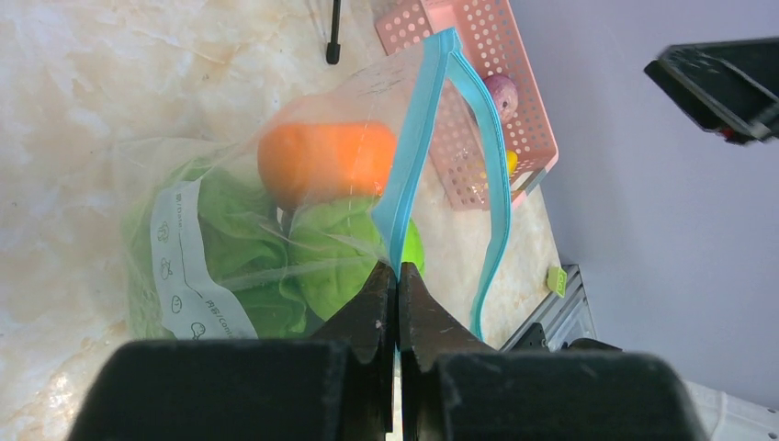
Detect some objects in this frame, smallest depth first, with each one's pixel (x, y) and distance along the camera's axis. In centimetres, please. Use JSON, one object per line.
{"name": "pink plastic basket", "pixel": [488, 30], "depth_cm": 60.1}
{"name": "small yellow-green block", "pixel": [557, 277], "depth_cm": 73.0}

